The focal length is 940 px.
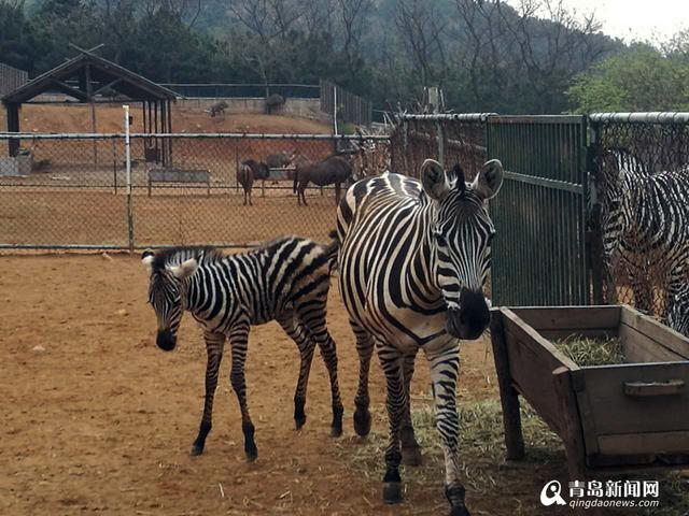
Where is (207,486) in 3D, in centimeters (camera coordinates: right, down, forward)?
(-84, 139, 570)

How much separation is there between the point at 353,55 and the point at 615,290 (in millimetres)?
49895

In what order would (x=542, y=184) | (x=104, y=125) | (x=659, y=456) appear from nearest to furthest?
(x=659, y=456) → (x=542, y=184) → (x=104, y=125)

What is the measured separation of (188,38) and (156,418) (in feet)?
151

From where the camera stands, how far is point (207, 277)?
6.56 meters

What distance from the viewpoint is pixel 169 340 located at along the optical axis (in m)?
6.14

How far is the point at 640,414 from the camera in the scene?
3961 mm

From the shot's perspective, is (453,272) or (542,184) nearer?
(453,272)

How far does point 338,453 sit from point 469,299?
232cm

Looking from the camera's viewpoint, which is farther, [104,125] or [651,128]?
[104,125]

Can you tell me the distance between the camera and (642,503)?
4.70 metres

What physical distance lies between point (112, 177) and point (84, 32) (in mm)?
24831

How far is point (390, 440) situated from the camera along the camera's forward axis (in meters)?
5.50

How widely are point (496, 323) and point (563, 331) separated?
18.1 inches

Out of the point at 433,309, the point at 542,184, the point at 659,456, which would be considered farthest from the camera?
the point at 542,184

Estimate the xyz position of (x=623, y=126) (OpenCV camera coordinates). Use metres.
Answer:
(1.81, -0.85, 6.06)

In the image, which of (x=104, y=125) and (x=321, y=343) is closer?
(x=321, y=343)

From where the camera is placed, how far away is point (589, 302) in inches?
255

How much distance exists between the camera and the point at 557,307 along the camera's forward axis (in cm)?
556

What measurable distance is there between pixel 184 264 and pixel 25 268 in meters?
7.70

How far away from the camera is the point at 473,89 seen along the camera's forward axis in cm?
4341

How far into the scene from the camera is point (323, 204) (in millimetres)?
23156

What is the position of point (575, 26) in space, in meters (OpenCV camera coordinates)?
(14.37, -14.44, 58.22)
